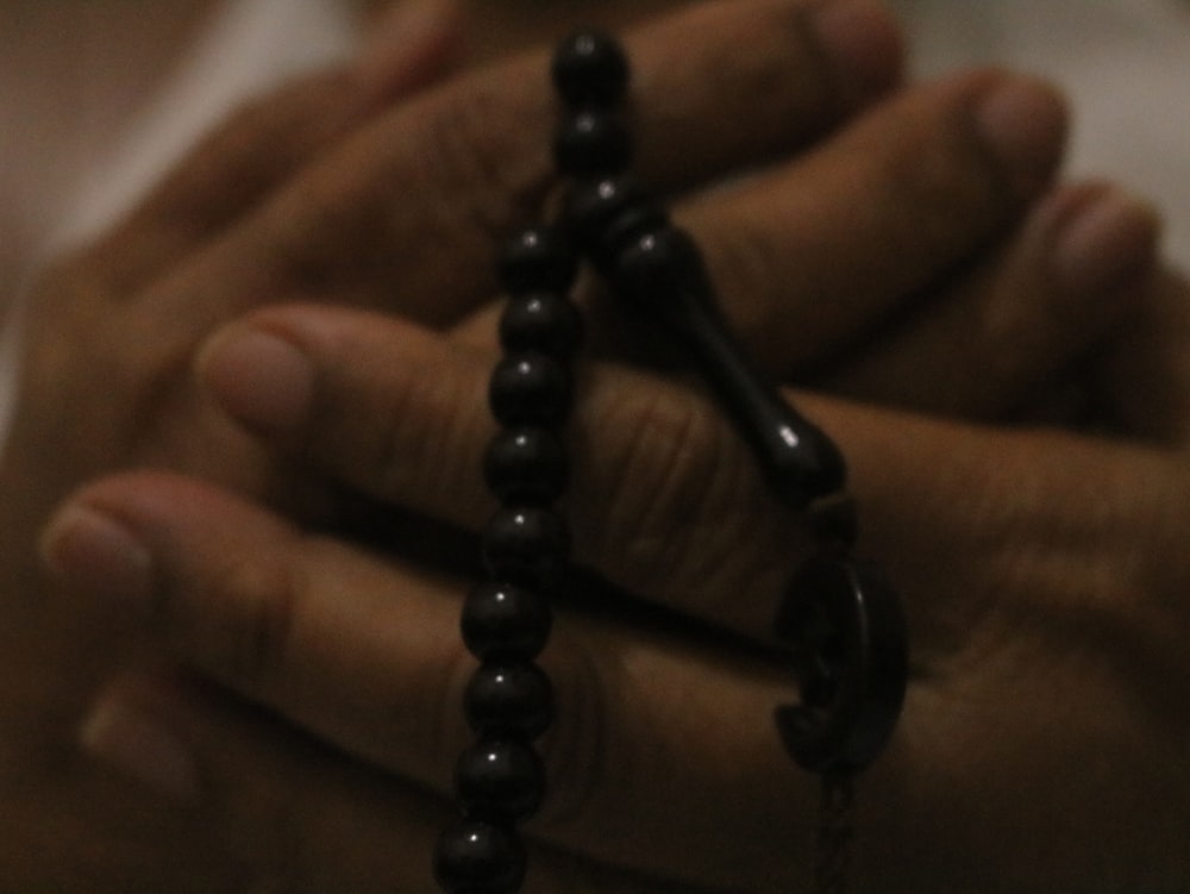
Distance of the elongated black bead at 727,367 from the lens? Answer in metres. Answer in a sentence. The camera sees the elongated black bead at 727,367 at a depth of 0.183 m.
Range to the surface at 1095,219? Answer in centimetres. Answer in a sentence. In camera coordinates, the surface at 1095,219 has a depth of 20.9 cm.
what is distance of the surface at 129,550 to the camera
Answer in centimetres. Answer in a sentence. The surface at 129,550 appears at a camera distance of 19.2 cm.
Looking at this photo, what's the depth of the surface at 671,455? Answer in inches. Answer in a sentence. The estimated depth of the surface at 671,455 from the camera is 7.3 in.
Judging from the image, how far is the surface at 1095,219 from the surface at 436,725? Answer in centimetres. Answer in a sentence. The distance from the surface at 1095,219 to the surface at 436,725 is 8.6 cm.
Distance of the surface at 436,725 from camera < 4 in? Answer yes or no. no
